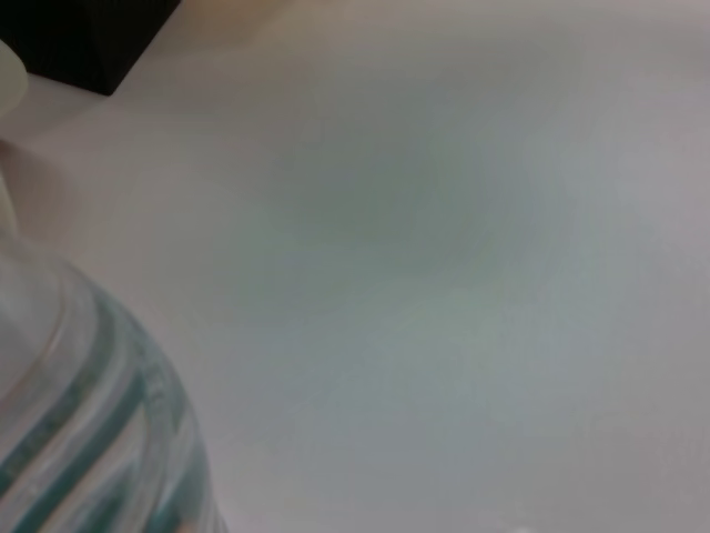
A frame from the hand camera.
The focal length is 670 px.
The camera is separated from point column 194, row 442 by 8 inches.
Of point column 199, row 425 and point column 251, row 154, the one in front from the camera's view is point column 199, row 425.
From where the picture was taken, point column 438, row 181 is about 10 inches away.
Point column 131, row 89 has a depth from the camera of 11 inches.
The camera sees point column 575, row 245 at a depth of 10 inches.
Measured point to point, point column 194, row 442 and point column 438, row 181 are 5 inches apart.
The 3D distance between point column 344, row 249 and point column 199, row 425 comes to 3 inches.
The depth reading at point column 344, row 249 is 10 inches.
